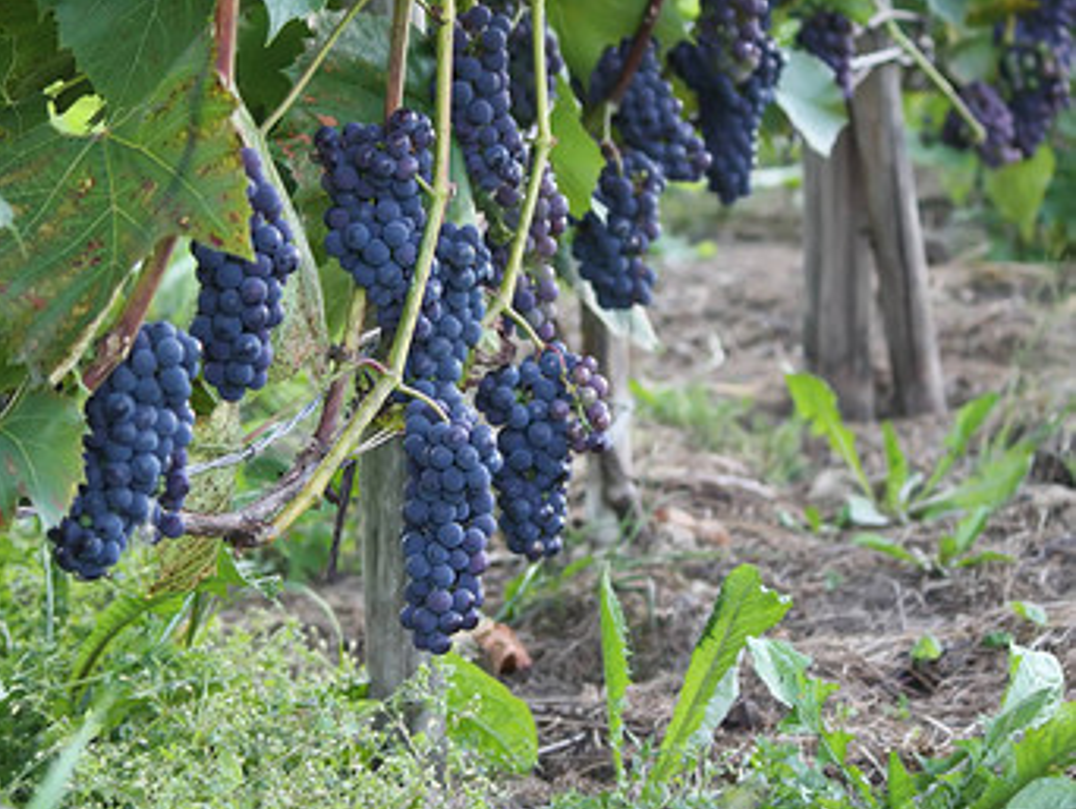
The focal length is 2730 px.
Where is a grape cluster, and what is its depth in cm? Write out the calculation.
Pixel: (445, 517)
Edges: (438, 653), (448, 385)
Apparent size = sqrt((448 - 438)**2 + (653 - 385)**2) = 268 px
Actual size ~ 15.0 cm
Distance = focal length * actual size / apparent size = 2730 * 15.0 / 268 = 152.8 cm
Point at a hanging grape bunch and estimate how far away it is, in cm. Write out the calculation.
Pixel: (133, 454)
Edges: (89, 577), (177, 328)
Apparent size = sqrt((177 - 89)**2 + (577 - 328)**2) = 264 px
Actual size ~ 13.4 cm
Distance = focal length * actual size / apparent size = 2730 * 13.4 / 264 = 138.6 cm
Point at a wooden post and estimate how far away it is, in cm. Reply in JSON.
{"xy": [895, 215], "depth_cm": 276.5}
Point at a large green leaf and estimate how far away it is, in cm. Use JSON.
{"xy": [105, 212], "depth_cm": 141.8}
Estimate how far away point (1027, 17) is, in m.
2.687
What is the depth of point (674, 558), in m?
2.277
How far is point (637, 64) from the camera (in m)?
1.989
